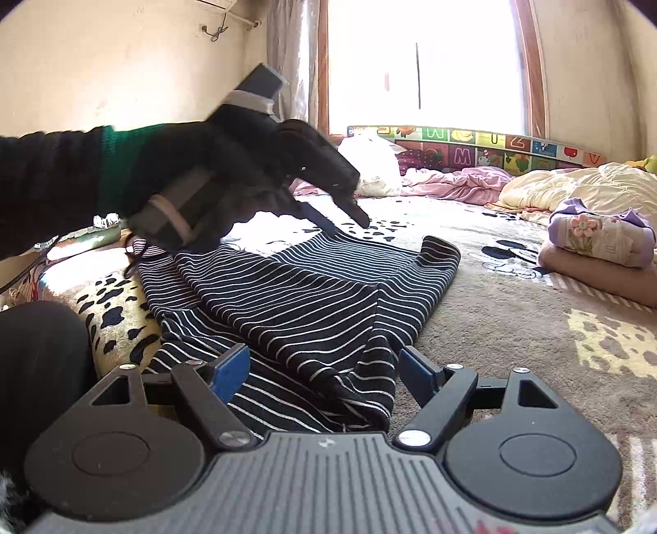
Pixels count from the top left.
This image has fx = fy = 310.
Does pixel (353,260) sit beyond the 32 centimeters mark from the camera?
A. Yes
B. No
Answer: A
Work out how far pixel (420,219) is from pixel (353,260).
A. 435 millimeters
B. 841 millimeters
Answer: A
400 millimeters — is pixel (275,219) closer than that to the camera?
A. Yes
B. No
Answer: B
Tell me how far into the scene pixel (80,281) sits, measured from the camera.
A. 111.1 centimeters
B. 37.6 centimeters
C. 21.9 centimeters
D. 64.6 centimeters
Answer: B
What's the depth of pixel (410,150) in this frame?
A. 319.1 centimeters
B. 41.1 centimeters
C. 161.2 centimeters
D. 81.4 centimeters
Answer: C
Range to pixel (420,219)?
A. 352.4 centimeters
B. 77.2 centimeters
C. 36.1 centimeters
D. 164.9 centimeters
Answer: B
